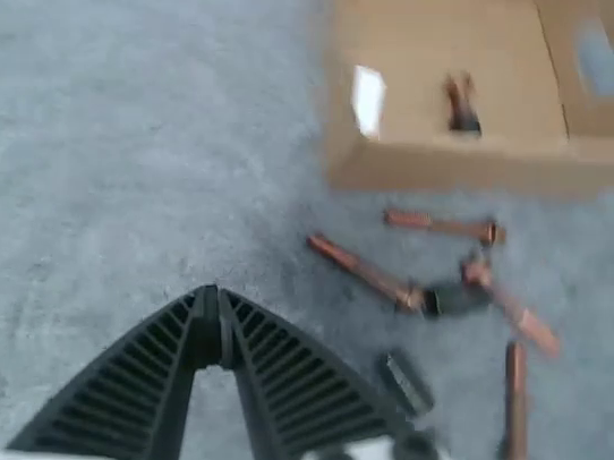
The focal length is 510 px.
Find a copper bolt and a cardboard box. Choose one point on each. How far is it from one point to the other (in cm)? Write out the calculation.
Copper bolt: at (489, 232), depth ≈ 31.6 cm
Cardboard box: at (517, 14), depth ≈ 40.1 cm
Gap across the image ≈ 17.9 cm
Depth gap = 40.1 - 31.6 = 8.5 cm
Straight-line distance = √(gap across the image² + depth gap²) = √(17.9² + 8.5²) = 19.8 cm
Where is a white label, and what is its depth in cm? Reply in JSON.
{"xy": [368, 87], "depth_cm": 35.0}
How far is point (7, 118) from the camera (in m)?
0.302
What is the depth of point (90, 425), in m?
0.084
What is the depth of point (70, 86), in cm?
31.5
